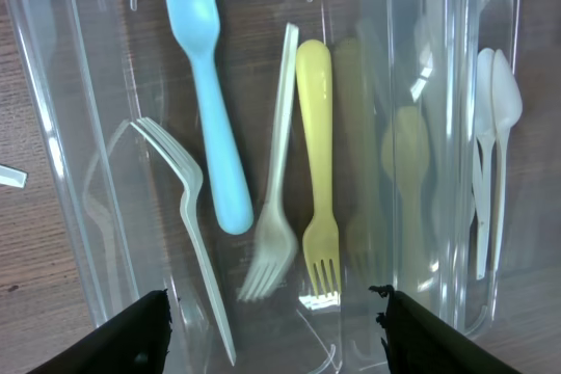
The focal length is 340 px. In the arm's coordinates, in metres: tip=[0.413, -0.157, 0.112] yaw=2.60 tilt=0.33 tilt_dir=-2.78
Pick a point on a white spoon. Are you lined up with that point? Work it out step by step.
White spoon: pixel (483, 121)
Where the gripper would land: (240, 207)
Offset right in the picture ≈ 0.173 m
Offset up in the picture ≈ 0.053 m
Picture right, in the arm's axes = (cos(yaw), sin(yaw)) = (cos(2.60), sin(2.60)) = (-0.857, 0.516)
Picture up, in the arm's axes = (-sin(yaw), cos(yaw)) = (-0.516, -0.857)
Move = offset right × picture right + offset up × picture up = 0.173 × (-0.857, 0.516) + 0.053 × (-0.516, -0.857) = (-0.176, 0.044) m
Target = tip + move = (0.413, -0.157) + (-0.176, 0.044) = (0.237, -0.113) m
Length of the move = √((-0.176)² + 0.044²) = 0.181 m
Lined up (within 0.02 m)? 0.181 ≥ 0.02, so no
